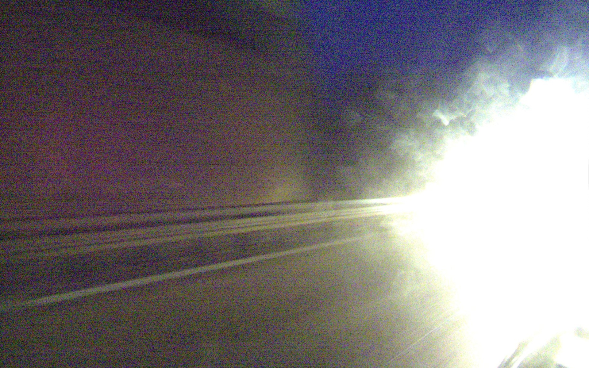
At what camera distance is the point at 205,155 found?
6765 millimetres

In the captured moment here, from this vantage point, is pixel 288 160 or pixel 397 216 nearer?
pixel 288 160

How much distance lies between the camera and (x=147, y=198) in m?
5.93

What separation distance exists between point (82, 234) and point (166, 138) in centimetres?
233

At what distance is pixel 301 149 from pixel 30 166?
8035 millimetres

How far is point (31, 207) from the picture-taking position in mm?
4807

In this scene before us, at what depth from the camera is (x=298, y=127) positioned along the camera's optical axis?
437 inches

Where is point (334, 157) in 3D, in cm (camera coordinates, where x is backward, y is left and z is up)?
(-1547, -223, 112)

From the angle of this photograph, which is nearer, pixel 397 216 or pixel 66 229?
pixel 66 229

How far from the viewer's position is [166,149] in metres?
6.25

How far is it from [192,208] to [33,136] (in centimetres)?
283

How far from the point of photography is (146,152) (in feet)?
19.7

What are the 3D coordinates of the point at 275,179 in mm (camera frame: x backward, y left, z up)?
(-8028, 402, 25)

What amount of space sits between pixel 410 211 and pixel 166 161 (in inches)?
442

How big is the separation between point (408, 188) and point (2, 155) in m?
14.3

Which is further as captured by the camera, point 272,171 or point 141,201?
point 272,171

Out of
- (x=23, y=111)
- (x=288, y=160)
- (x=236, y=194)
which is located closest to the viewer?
(x=23, y=111)

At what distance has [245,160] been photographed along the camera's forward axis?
7.48 meters

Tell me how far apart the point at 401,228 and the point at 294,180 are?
3.72 metres

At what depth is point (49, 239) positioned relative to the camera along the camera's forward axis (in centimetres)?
447

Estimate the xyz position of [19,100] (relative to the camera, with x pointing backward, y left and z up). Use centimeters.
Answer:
(-477, 425, 121)

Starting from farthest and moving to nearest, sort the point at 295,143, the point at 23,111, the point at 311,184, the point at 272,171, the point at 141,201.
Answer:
the point at 311,184
the point at 295,143
the point at 272,171
the point at 141,201
the point at 23,111

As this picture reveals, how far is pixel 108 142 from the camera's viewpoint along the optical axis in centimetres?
556
